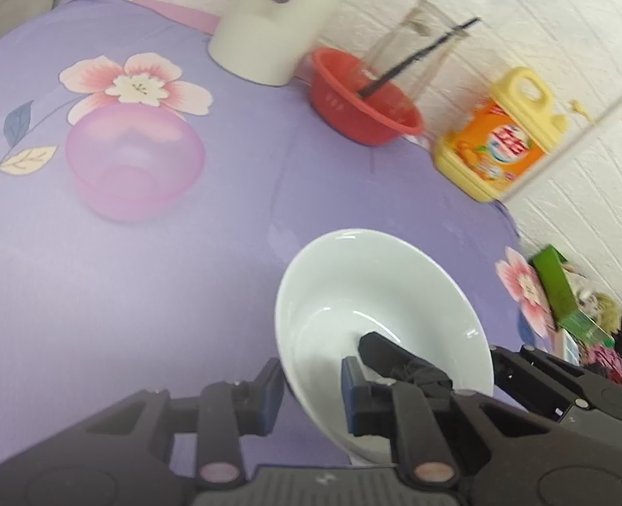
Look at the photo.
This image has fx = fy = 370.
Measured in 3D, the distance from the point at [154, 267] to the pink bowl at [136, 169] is 9.0 cm.
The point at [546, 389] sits 13.7 cm from the camera.
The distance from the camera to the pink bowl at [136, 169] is 26.2 cm.
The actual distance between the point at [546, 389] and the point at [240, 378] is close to 17.5 cm.
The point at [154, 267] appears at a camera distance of 22.8 cm.
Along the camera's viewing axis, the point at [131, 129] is 24.5 cm out.
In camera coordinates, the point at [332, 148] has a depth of 43.0 cm.
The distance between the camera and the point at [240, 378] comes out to 21.7 cm.
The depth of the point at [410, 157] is 53.8 cm.
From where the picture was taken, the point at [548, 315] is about 69.9 cm away.
